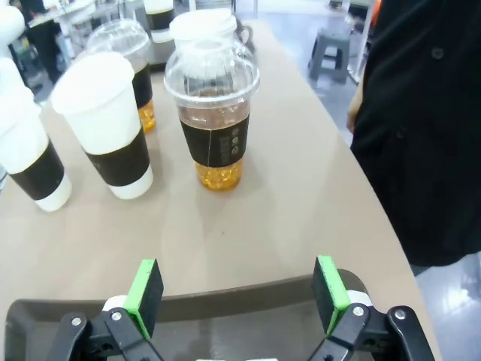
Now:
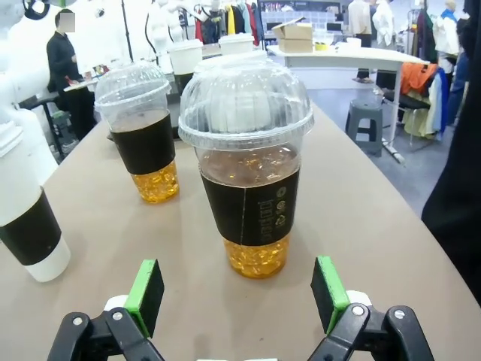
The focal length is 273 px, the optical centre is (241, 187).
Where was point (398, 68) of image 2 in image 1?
[370, 3]
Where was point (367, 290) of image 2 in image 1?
[301, 203]
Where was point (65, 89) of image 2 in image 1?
[30, 25]
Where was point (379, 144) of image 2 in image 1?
[344, 73]
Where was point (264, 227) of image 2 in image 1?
[223, 155]
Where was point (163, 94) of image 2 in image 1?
[144, 48]
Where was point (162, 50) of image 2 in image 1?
out of view
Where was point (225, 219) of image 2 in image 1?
[197, 149]
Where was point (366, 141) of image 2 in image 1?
[331, 68]
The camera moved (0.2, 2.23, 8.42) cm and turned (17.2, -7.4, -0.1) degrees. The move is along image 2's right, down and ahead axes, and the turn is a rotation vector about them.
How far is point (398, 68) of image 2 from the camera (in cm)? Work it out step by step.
In image 1: (370, 3)
Lens distortion: too large to triangulate
Estimated depth ≈ 174.1 cm
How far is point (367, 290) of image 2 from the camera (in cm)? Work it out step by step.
In image 1: (301, 203)
Lens distortion: too large to triangulate
Estimated depth ≈ 21.1 cm
